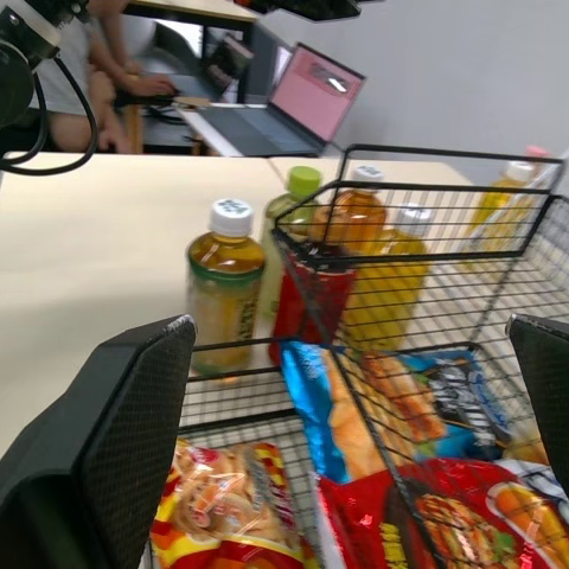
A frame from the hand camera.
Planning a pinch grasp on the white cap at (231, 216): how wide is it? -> Around 2.9 cm across.
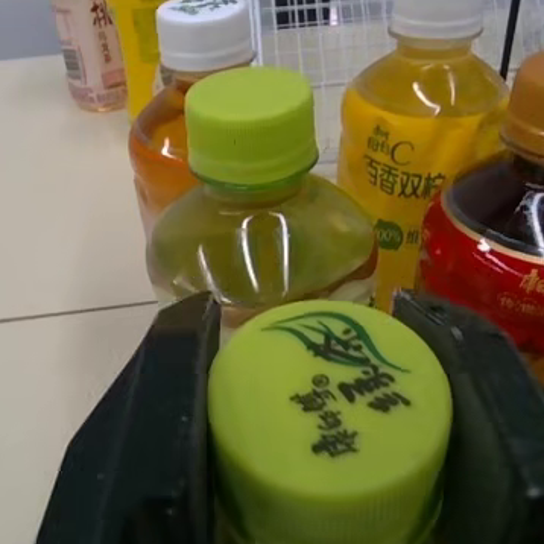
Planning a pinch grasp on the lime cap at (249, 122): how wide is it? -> Around 2.7 cm across.
